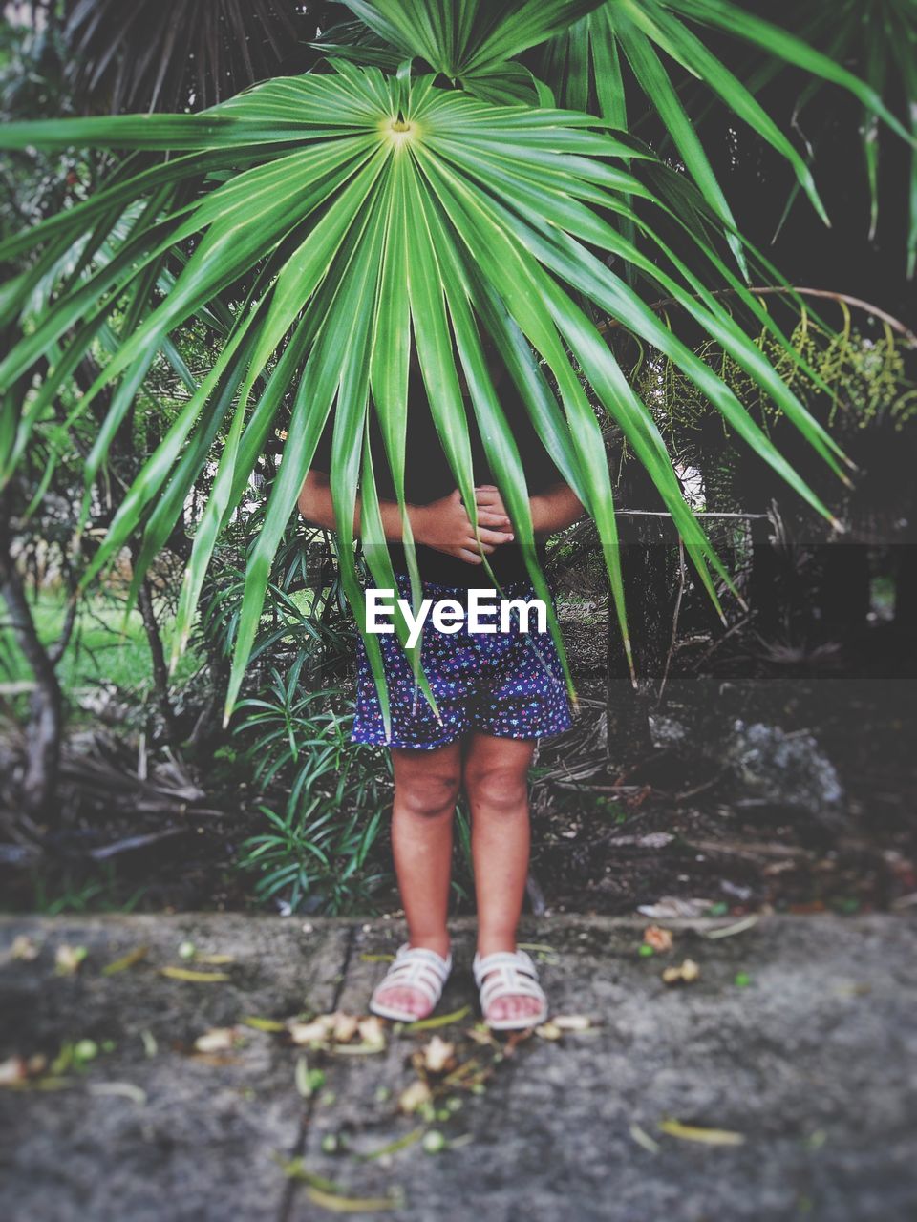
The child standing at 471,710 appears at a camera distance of 1.41 m.
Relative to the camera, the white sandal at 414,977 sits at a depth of 1.39 m.
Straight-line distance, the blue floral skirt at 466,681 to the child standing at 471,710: 0.05 m.
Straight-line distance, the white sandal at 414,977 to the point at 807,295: 1.04 m.
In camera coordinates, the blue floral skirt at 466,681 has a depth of 1.39 m.
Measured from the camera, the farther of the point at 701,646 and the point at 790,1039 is the point at 701,646.
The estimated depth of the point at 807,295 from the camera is 1.46 m.
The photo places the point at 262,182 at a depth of 1.28 m.
